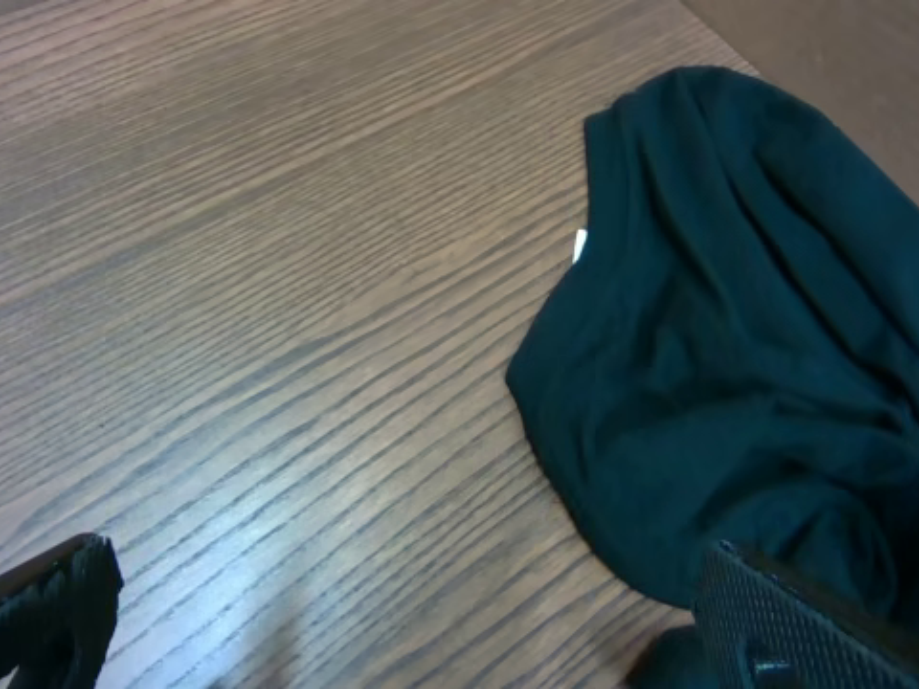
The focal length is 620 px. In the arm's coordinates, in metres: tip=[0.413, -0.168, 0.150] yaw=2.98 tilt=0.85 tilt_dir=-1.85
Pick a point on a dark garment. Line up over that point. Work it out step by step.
Dark garment: pixel (766, 370)
Where the gripper would land: (355, 594)
Error right in the image: about 0.177 m
Error up in the image: about 0.094 m
Image right, in the arm's axes = (cos(yaw), sin(yaw)) = (cos(2.98), sin(2.98)) = (-0.987, 0.161)
Image up, in the arm's axes = (-sin(yaw), cos(yaw)) = (-0.161, -0.987)
Move = error right * image right + error up * image up = 0.177 * (-0.987, 0.161) + 0.094 * (-0.161, -0.987) = (-0.190, -0.064) m
Target = tip + move = (0.413, -0.168) + (-0.190, -0.064) = (0.223, -0.232) m
Length of the move = sqrt((-0.190)^2 + (-0.064)^2) = 0.200 m
Lined up before the move (within 0.02 m)? 0.200 >= 0.02, so no
